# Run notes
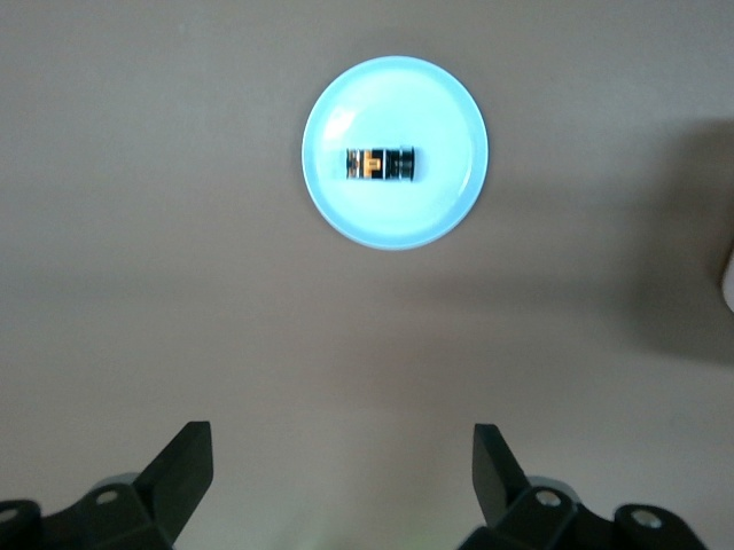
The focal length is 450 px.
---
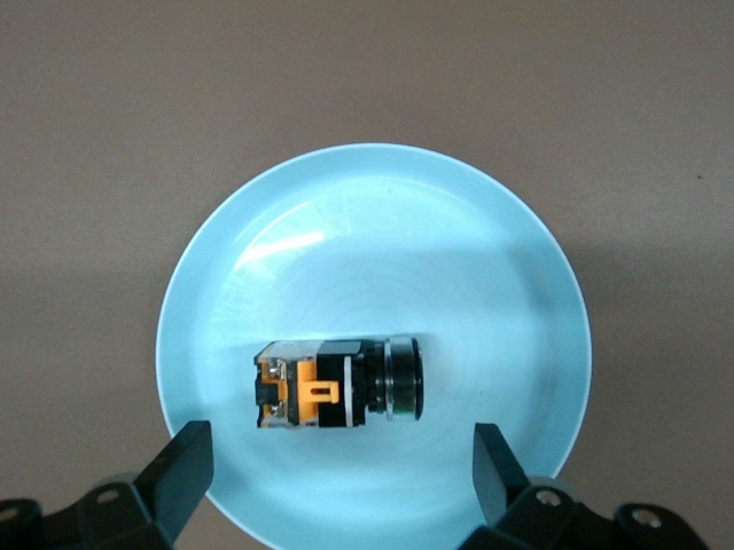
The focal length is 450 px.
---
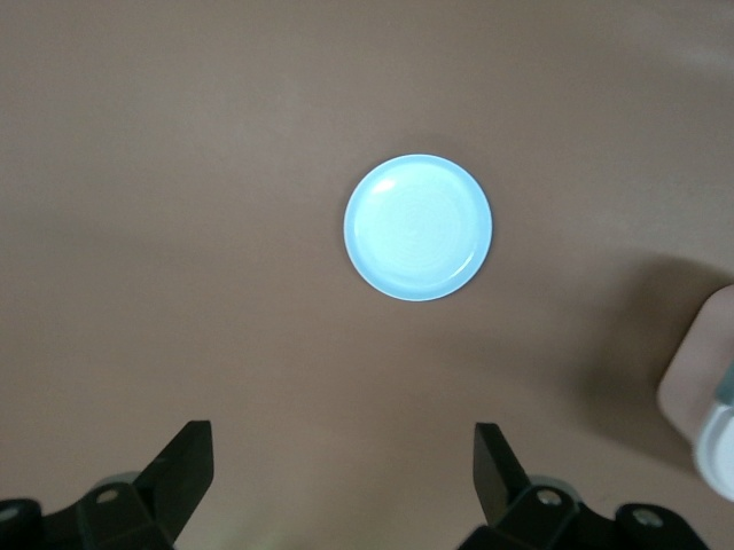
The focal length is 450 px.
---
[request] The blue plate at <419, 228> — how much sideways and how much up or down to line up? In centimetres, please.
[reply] 7.2 centimetres to the right / 9.2 centimetres up.
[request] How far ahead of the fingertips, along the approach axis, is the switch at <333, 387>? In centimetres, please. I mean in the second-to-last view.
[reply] Roughly 0.8 centimetres.
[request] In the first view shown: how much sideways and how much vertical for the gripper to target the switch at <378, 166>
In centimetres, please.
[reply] 1.8 centimetres to the right / 14.8 centimetres up.
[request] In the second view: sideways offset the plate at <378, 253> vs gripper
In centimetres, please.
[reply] 1.4 centimetres to the right.
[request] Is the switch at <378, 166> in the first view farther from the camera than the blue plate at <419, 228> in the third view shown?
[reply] No.
